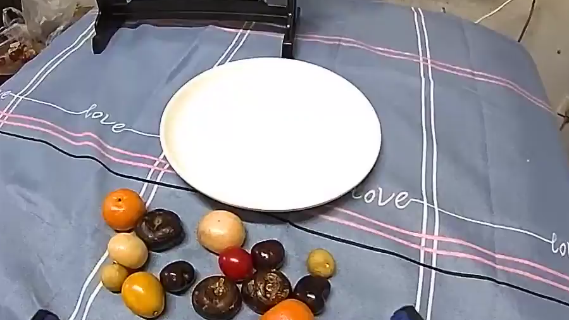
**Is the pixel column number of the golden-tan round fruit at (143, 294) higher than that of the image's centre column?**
no

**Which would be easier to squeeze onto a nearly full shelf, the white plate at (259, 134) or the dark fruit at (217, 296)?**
the dark fruit

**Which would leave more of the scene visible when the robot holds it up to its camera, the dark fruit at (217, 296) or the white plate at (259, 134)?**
the dark fruit

